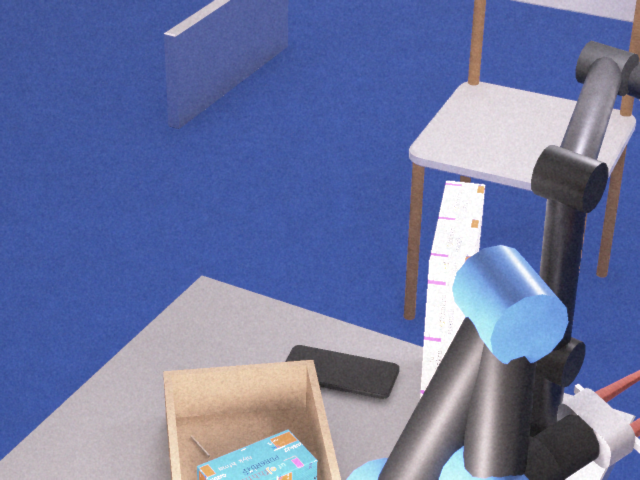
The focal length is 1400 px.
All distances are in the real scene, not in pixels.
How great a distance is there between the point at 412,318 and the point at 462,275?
1.958 metres

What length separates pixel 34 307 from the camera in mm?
3421

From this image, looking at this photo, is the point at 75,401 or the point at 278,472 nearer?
the point at 278,472

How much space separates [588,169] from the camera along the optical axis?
5.237 feet

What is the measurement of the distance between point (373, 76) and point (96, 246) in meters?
1.270

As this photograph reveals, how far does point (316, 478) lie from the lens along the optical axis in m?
1.713

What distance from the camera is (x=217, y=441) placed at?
184.7cm

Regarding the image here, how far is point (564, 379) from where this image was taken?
1756mm

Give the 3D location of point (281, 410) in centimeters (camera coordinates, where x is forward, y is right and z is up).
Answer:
(190.2, -5.2, -23.1)

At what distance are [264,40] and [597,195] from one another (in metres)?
3.000

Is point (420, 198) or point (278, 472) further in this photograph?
point (420, 198)

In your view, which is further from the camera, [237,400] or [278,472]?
[237,400]

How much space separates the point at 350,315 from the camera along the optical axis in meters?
3.414

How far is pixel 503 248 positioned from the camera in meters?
1.455

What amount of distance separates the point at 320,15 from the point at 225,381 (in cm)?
320.8

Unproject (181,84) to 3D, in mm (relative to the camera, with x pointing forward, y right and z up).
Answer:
(4134, -408, 458)

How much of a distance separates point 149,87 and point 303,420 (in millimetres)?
2694

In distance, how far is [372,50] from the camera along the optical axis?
4.684 metres

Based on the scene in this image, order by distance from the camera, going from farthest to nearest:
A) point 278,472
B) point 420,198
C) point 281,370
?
1. point 420,198
2. point 281,370
3. point 278,472

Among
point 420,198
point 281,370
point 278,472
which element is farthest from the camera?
point 420,198

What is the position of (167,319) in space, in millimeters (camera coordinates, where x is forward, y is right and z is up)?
(2078, -226, -118)

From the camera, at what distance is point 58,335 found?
3327 millimetres

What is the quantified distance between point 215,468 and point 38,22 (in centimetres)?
341.8
